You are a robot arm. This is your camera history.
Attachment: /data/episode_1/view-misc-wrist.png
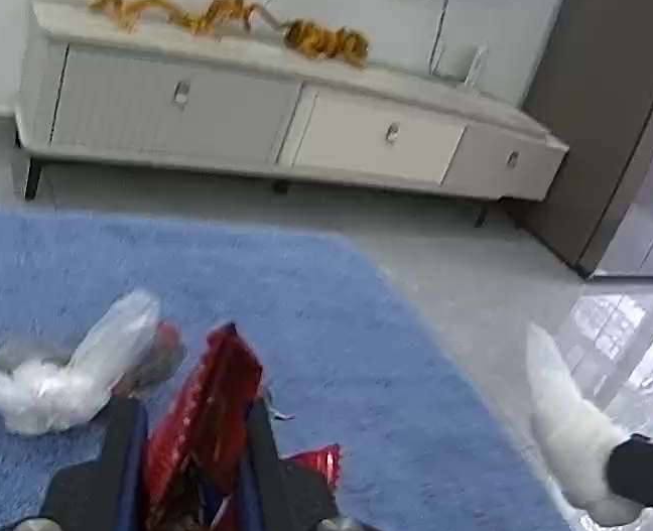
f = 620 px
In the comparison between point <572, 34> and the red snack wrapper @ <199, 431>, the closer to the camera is the red snack wrapper @ <199, 431>.
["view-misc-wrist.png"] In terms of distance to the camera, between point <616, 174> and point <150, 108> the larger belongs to point <616, 174>.
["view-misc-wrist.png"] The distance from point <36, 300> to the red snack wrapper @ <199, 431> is 0.28 meters.
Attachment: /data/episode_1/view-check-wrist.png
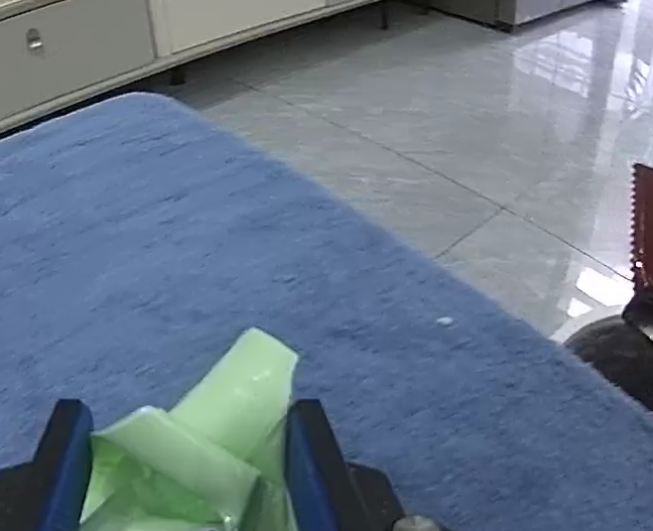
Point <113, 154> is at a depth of 0.44 meters.
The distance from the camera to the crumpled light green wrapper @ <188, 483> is 0.10 meters.
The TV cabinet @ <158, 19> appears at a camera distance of 1.43 meters.
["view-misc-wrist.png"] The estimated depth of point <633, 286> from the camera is 2.35 meters.
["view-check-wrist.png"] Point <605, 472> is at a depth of 0.24 meters.
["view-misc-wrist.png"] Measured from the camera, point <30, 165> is 1.26 meters away.
